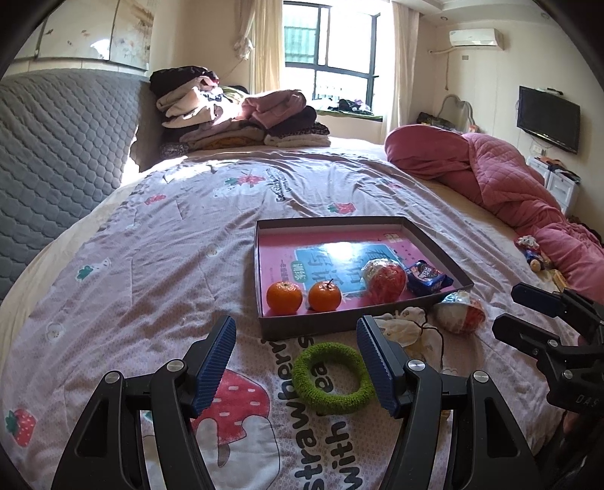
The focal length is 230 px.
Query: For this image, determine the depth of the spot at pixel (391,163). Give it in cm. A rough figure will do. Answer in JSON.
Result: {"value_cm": 92}
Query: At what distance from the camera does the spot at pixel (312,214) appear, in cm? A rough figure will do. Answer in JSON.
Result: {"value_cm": 50}
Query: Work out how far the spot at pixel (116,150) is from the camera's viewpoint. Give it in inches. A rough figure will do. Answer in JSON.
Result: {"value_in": 26}
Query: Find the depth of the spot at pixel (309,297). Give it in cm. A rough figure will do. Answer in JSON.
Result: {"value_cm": 27}
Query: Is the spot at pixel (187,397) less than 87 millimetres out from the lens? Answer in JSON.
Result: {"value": true}
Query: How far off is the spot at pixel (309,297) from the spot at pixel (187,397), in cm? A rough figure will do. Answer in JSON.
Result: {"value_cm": 21}
